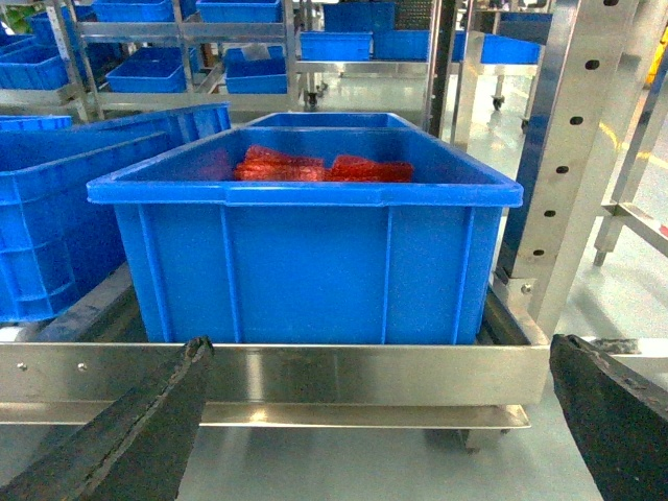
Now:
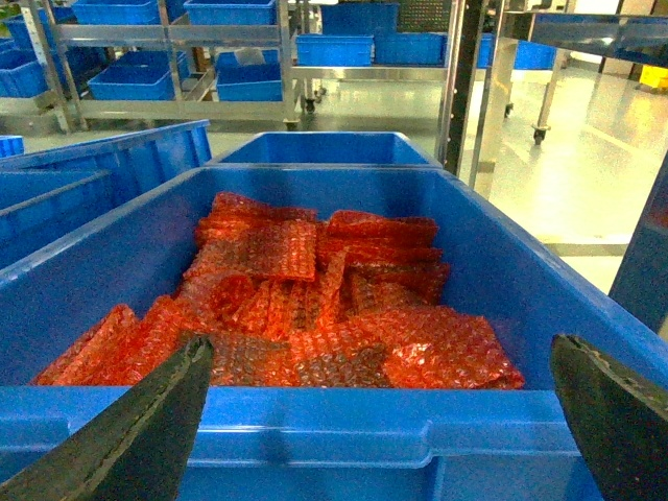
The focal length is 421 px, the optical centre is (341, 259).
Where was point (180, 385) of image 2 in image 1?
on the gripper
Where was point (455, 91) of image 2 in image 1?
[435, 74]
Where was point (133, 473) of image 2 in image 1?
on the gripper
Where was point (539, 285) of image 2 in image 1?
[462, 173]
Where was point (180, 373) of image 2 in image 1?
on the gripper
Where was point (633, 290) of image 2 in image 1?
[524, 181]
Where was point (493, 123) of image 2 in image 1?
[466, 101]
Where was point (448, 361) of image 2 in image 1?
hidden
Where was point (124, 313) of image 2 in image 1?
hidden
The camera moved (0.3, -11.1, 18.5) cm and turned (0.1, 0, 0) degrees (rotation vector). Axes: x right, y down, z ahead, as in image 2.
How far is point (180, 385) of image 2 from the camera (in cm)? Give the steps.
In image 1: it moves with the camera, so can't triangulate
Estimated depth ≈ 8.2 cm
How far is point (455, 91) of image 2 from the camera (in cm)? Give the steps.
In image 1: (435, 74)
Lens distortion: small
Corrected for the turn = (435, 74) rotated by (-0.1, 0, 0) degrees = (435, 75)
Shift in x = 435 − 455 = -20 px
Pixels from centre = 435 − 341 = 94 px
Depth = (focal length × move right − pixels from centre × move ahead) ÷ shift = (421 × 0.3 − 94 × 18.5) ÷ (-20) = (126.3 − 1739) ÷ (-20) = -1612.7 ÷ (-20) = 80.6 cm
